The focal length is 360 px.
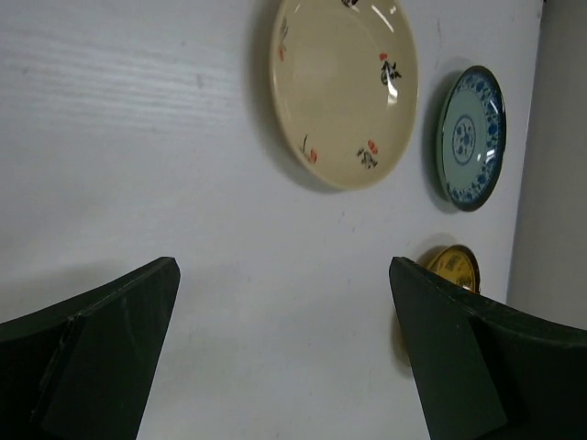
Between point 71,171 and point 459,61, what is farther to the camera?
point 459,61

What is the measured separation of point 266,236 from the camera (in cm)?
23.6

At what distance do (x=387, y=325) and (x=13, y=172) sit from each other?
0.308m

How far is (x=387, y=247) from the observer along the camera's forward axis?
326 millimetres

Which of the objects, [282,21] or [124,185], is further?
[282,21]

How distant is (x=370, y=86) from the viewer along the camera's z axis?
0.276 metres

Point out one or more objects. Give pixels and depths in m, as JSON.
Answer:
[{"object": "cream plate", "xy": [344, 92], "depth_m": 0.260}]

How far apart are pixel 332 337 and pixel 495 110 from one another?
31.7cm

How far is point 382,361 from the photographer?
0.349m

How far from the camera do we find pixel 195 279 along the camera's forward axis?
208 mm

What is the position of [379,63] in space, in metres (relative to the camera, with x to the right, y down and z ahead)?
(0.065, -0.126, 0.278)

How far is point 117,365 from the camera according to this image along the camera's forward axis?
3.99 inches

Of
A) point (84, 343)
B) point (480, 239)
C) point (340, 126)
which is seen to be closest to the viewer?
point (84, 343)

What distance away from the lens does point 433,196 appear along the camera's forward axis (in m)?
0.365

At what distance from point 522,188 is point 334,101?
417 millimetres

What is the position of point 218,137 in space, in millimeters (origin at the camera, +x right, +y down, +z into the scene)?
(-44, -50, 204)

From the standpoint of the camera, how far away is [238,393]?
0.789ft

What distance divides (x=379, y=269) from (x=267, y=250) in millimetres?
128
